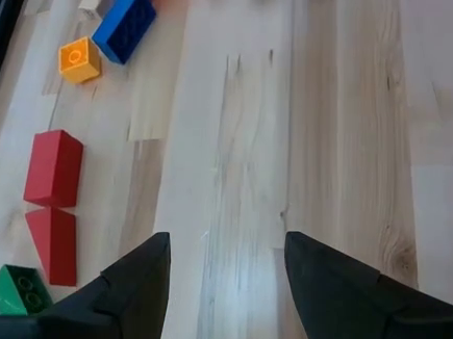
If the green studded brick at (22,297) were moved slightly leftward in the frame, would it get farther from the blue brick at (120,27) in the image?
yes
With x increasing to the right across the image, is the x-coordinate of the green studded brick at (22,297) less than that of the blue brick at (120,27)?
yes
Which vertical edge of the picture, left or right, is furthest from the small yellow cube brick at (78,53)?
right
